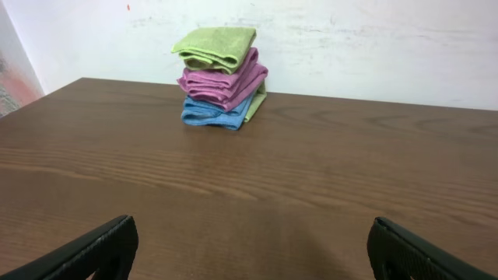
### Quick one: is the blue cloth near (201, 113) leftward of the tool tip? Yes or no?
Yes

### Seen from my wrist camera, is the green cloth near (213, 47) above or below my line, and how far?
Moving 1 inch up aligns it.

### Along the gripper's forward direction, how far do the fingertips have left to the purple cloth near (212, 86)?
It's 14 inches.

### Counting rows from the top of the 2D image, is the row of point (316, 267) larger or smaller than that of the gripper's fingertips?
The row number is larger for point (316, 267).

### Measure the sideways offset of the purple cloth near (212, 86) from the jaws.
Close to 3 inches to the left.

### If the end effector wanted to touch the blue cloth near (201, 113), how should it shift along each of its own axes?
Move the gripper 4 inches to the left, 3 inches down and 14 inches forward.

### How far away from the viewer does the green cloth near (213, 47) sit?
It's roughly 16 inches from the lens.

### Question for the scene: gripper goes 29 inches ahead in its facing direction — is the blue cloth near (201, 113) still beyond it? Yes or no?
No

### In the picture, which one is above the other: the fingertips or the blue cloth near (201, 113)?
In the picture, the blue cloth near (201, 113) is above the fingertips.

